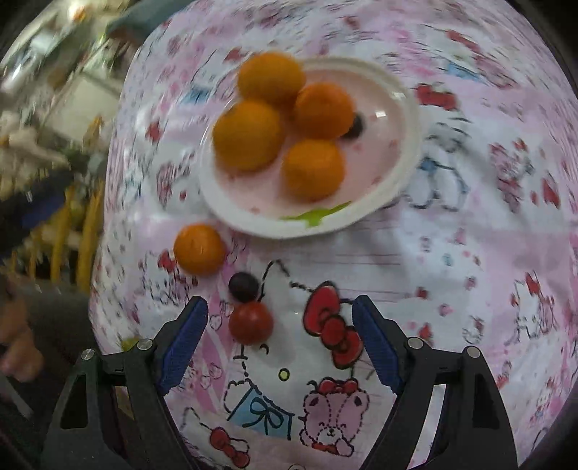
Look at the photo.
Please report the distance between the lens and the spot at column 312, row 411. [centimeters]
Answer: ~11.9 cm
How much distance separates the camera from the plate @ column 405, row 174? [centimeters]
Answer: ~11.8 cm
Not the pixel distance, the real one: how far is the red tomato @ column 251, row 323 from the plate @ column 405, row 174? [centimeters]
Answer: ~13.8 cm
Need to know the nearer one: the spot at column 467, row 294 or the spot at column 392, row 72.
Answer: the spot at column 467, row 294
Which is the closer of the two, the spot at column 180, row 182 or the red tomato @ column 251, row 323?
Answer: the red tomato @ column 251, row 323
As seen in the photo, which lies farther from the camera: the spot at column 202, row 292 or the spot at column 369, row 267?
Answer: the spot at column 202, row 292
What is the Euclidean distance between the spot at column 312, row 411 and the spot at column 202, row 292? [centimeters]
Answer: ~13.1 cm
